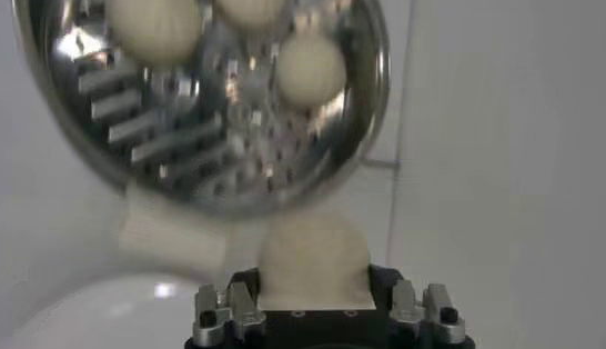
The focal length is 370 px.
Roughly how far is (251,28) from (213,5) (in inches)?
1.65

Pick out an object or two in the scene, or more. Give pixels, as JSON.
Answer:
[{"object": "bun", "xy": [313, 261]}]

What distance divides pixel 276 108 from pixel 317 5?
12.0cm

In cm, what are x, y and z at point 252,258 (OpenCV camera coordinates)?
(-6.9, 11.5, 49.7)

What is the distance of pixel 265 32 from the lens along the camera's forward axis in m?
0.378

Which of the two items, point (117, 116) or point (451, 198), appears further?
point (451, 198)

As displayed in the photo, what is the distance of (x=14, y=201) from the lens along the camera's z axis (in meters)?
0.390

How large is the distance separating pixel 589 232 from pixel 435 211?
261 mm

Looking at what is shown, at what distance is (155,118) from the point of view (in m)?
0.322

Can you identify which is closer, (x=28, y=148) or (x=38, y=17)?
(x=38, y=17)

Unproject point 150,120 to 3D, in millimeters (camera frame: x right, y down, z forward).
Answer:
(-133, -47, 320)

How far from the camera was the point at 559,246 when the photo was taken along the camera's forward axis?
595 millimetres

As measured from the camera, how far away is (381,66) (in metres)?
0.350

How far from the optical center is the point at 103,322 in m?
0.402

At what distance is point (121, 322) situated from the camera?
411 mm

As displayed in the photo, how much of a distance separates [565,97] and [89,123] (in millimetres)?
708

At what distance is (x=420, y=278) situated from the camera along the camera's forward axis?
0.574 metres

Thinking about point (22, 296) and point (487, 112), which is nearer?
point (22, 296)
